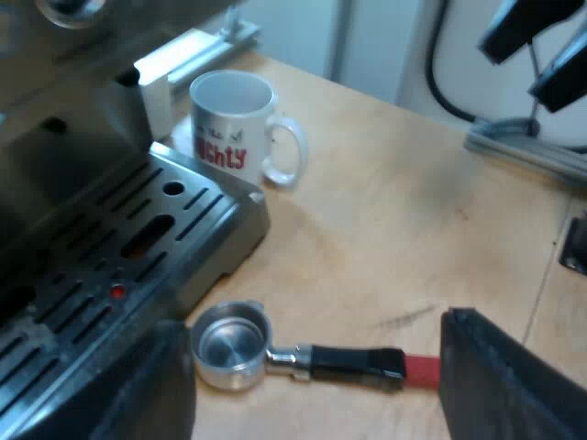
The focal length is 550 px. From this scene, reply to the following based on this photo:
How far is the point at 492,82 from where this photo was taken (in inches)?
50.86

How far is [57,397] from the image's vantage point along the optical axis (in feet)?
1.113

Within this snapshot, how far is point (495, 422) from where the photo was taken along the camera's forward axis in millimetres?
91

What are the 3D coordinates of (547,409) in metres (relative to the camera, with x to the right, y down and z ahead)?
(0.034, 0.025, 0.078)

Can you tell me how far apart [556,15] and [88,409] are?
1.349 ft

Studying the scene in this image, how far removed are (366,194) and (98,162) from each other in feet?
0.885

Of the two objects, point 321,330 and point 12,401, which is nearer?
point 12,401

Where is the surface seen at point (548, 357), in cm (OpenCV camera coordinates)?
(20.7, 10.3, 46.8)

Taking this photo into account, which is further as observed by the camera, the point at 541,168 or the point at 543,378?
the point at 541,168

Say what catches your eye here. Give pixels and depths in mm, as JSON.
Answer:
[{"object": "white mug", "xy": [237, 124], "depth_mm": 510}, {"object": "metal holder", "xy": [229, 344], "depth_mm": 422}]

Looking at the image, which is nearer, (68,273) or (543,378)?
(543,378)

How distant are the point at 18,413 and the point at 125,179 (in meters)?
0.218

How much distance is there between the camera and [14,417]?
1.072ft

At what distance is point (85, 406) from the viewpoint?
8.3cm

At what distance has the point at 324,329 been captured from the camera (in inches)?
18.22

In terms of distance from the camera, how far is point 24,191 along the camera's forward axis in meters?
0.411

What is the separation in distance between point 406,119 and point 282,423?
0.440 metres

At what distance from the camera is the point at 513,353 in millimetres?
95
